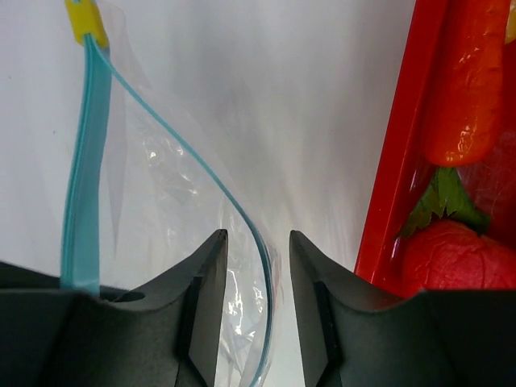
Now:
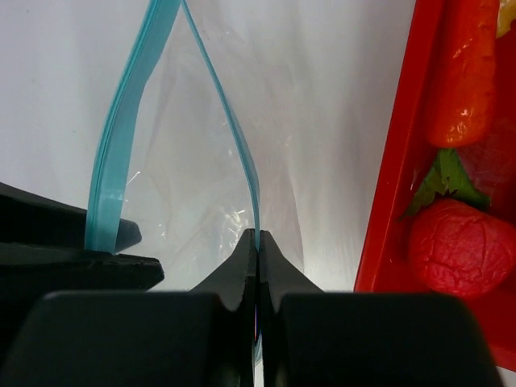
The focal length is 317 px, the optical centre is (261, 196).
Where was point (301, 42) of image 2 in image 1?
[290, 42]
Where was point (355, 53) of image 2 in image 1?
[349, 56]
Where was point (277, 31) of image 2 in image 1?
[264, 29]
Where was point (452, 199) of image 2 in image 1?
[450, 221]
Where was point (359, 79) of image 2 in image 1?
[353, 84]
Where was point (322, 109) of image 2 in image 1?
[312, 116]
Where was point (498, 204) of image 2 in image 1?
[500, 224]
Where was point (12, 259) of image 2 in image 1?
moved
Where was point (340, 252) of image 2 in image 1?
hidden
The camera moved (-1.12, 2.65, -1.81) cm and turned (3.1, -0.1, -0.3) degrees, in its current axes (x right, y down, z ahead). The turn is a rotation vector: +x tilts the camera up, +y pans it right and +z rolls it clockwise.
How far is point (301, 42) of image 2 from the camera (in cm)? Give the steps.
Same point in image 1: (290, 42)
Lens distortion: small
Without the rotation = (290, 42) rotated by (-3.1, 0.1, 0.3) degrees = (291, 63)
Shift in y = 63 − 42 = 21 px
Pixels from centre = 63 − 196 = -133 px
Depth = (focal length × move down − pixels from centre × move ahead) / shift = (317 × 2.65 − (-133) × (-1.81)) / 21 = (840.05 − 240.73) / 21 = 599.32 / 21 = 28.5 cm
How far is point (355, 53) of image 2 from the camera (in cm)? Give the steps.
Same point in image 1: (349, 56)
Lens distortion: small
Without the rotation = (349, 56) rotated by (-3.1, 0.1, 0.3) degrees = (348, 76)
Shift in y = 76 − 53 = 23 px
Pixels from centre = 76 − 196 = -120 px
Depth = (focal length × move down − pixels from centre × move ahead) / shift = (317 × 2.65 − (-120) × (-1.81)) / 23 = (840.05 − 217.2) / 23 = 622.85 / 23 = 27.1 cm
